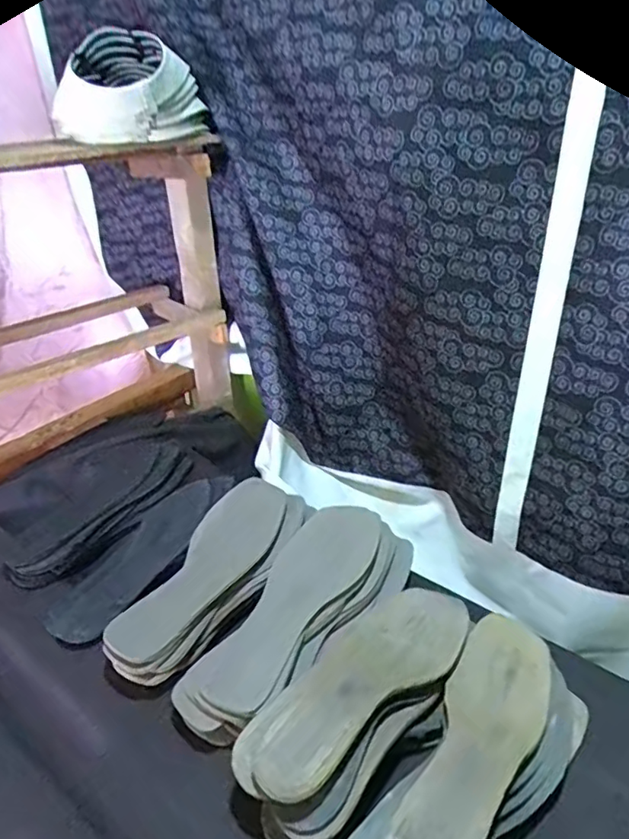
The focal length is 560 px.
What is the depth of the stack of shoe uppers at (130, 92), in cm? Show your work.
Endpoints: (51, 109), (207, 108)
Physical size ≈ 20.2 cm
Apparent size = √((207 - 51)² + (109 - 108)²) = 156 px
Distance from the camera = focal length × physical size / apparent size = 560 × 20.2 / 156 = 72.5 cm
